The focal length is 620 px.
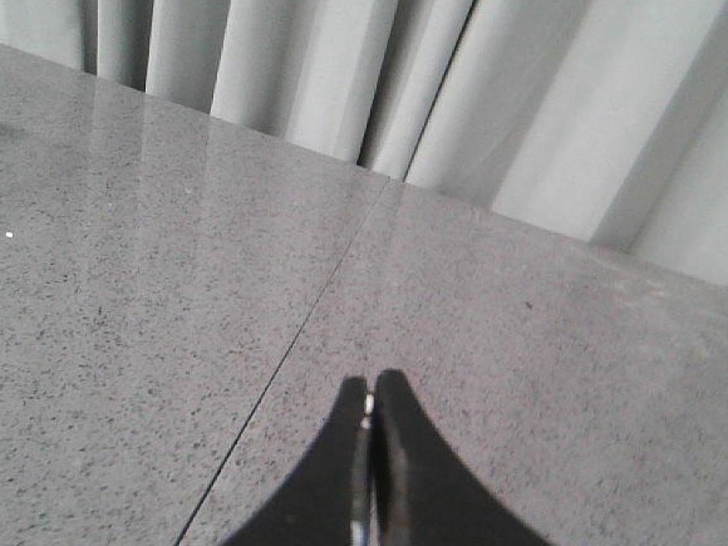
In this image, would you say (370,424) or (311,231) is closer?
(370,424)

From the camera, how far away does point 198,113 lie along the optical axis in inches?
28.69

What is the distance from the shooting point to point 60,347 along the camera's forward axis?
1.198 feet

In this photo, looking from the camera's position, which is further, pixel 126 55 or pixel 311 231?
pixel 126 55

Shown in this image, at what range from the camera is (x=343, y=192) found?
0.650 m

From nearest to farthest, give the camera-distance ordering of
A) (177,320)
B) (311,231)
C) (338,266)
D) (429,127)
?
(177,320)
(338,266)
(311,231)
(429,127)

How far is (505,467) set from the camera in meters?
0.378

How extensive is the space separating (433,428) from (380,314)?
39.0cm

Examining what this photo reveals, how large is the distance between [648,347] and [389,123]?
366mm

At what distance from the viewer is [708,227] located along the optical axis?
70.3 centimetres

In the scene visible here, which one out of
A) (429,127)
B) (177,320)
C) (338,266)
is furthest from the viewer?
(429,127)

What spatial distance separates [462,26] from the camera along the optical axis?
0.651 meters

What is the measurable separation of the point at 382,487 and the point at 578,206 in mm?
676

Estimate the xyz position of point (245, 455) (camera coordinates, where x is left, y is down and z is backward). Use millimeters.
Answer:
(63, 97, -335)

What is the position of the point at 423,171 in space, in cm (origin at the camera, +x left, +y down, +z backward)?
(-7.0, -12.0, -72.2)

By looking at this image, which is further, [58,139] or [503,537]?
[58,139]

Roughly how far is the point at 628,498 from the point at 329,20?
54.7 cm

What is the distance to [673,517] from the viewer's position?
380mm

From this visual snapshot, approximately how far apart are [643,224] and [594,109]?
0.161 meters

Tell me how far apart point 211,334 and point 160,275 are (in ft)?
0.233

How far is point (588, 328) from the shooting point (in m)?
0.545

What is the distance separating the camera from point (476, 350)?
0.471m

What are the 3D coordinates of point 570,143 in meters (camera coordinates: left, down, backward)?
(-0.234, -0.146, -0.695)
